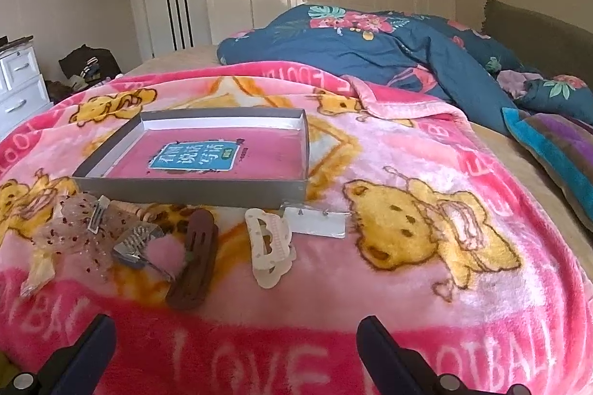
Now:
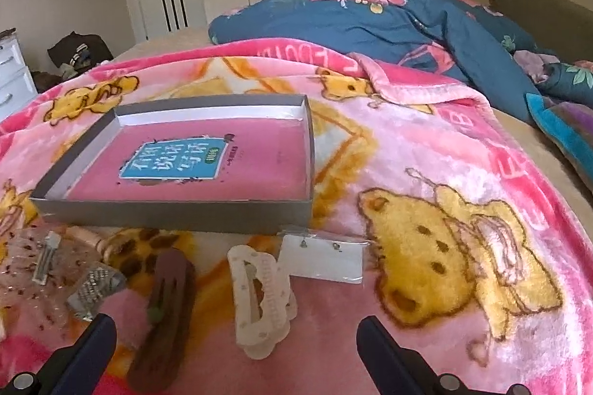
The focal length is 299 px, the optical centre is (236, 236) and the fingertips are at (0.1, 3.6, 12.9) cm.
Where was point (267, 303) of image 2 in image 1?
[274, 244]
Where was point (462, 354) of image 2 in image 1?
[428, 291]
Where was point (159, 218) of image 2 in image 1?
[188, 194]
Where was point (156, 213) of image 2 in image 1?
[186, 190]
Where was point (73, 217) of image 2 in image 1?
[112, 194]
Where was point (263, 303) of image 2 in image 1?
[272, 244]
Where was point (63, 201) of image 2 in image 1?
[104, 179]
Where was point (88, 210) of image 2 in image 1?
[126, 187]
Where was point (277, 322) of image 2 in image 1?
[282, 255]
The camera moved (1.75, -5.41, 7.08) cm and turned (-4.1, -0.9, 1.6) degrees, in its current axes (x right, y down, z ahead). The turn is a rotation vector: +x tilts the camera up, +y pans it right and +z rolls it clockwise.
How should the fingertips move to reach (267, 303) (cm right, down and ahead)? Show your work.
In image 1: (274, 244)
Lens distortion: small
Without the rotation = (274, 244) rotated by (4.1, 0.9, -1.6) degrees = (279, 221)
Parallax in y = 221 − 303 = -82 px
Pixels from centre = 221 − 236 = -15 px
Depth = (focal length × move down − pixels from centre × move ahead) / parallax = (299 × (-5.41) − (-15) × 7.08) / (-82) = (-1617.59 − (-106.2)) / (-82) = -1511.39 / (-82) = 18.4 cm
Right of the camera = (x − centre x) × depth / focal length = (267 − 236) × 18.4 / 299 = 1.9 cm
Down from the camera = (y − centre y) × depth / focal length = (303 − 236) × 18.4 / 299 = 4.1 cm
Offset = (right, down, depth) − fingertips = (1.9, 4.1, 18.4) − (0.1, 3.6, 12.9) = (1.8, 0.5, 5.5) cm
Between the fingers? no
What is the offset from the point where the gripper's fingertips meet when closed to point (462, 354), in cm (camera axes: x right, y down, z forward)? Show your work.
In image 1: (428, 291)
Lens distortion: too large to triangulate
Estimated depth ≈ 15.2 cm
Right of the camera ≈ 15.8 cm
Down from the camera ≈ 8.3 cm
Offset = (right, down, depth) − fingertips = (15.8, 8.3, 15.2) − (0.1, 3.6, 12.9) = (15.7, 4.7, 2.3) cm
Between the fingers? no
